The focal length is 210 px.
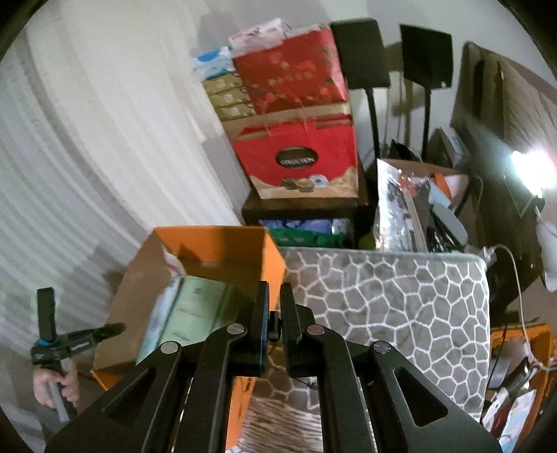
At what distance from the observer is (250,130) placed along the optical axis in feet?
1.882

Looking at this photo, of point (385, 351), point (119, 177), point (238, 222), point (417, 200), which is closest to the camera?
point (385, 351)

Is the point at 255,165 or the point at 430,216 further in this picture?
the point at 255,165

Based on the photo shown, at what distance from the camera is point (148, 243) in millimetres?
351

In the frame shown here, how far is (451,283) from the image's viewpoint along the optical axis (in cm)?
22.9

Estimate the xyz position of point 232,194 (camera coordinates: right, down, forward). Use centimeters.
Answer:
(-14.4, -12.6, 72.7)

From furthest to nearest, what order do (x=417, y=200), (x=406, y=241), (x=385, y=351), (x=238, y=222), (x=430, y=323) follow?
(x=238, y=222) → (x=417, y=200) → (x=406, y=241) → (x=430, y=323) → (x=385, y=351)

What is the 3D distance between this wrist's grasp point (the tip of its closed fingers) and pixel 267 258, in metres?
0.125

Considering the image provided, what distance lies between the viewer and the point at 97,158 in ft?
0.887

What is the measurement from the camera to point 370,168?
103.6 cm

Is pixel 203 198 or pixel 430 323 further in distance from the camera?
pixel 203 198

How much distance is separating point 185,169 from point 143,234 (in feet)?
0.629

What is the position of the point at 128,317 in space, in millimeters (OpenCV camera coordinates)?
(-259, 153, 296)

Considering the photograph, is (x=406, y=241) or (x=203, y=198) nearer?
(x=406, y=241)

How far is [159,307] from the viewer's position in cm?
27.0

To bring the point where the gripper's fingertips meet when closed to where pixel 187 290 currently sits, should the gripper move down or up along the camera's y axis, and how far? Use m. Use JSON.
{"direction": "down", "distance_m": 0.042}

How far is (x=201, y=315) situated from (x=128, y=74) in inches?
19.15

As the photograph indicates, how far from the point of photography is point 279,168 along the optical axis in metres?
0.603

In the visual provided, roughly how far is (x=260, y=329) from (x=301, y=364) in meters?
0.022

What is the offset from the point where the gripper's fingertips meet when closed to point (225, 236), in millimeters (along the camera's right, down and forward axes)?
(-71, -29, 177)

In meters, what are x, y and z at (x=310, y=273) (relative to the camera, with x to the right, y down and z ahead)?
(0.056, 0.064, 0.317)

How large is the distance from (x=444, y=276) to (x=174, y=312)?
1.276 ft

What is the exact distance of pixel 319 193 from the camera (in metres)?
0.654

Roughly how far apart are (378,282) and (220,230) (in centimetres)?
24.0

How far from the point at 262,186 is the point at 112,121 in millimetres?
489

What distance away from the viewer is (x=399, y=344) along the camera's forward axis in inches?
8.38

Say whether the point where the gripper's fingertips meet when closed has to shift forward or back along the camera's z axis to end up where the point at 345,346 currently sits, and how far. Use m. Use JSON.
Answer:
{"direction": "back", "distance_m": 0.066}
